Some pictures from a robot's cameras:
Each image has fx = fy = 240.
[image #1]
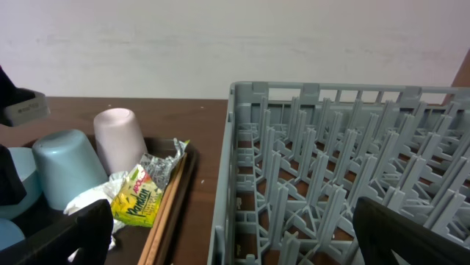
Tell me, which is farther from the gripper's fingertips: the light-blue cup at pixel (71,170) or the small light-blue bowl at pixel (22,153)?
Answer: the small light-blue bowl
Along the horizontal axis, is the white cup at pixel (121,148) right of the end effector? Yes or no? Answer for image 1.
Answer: no
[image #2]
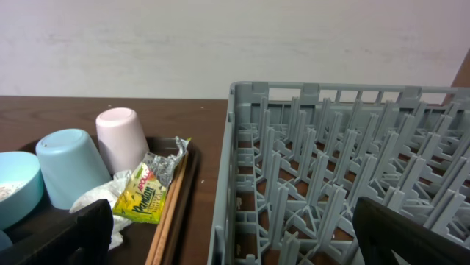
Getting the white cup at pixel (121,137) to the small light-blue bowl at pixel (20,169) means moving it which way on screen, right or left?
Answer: left
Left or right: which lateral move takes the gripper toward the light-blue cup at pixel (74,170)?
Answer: left
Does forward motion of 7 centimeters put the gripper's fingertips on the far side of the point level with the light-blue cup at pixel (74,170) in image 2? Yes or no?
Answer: no
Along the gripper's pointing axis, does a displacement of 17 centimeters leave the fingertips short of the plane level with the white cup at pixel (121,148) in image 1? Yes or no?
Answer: yes
